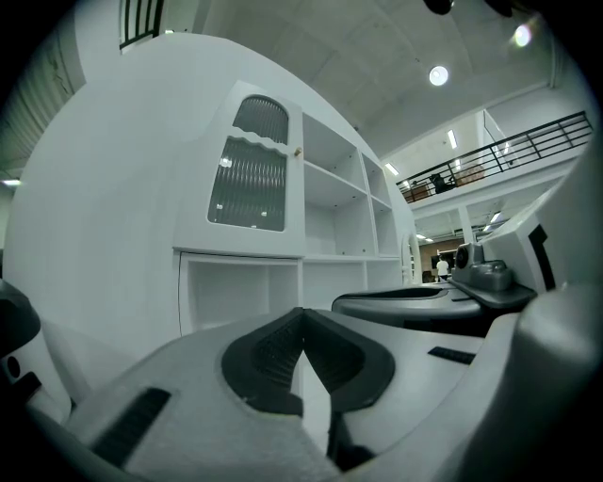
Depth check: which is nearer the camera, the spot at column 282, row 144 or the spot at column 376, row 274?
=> spot at column 282, row 144
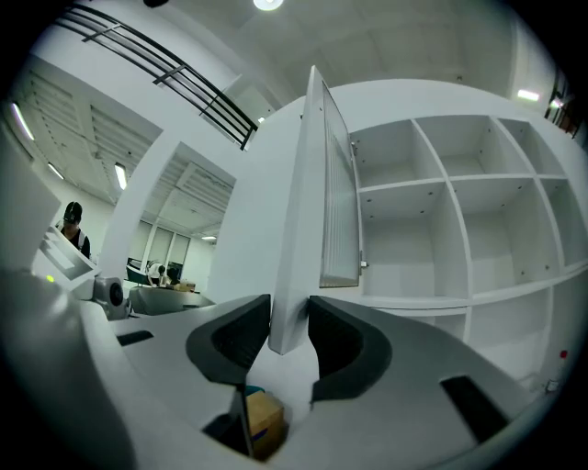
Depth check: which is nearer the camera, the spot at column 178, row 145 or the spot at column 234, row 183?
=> spot at column 178, row 145
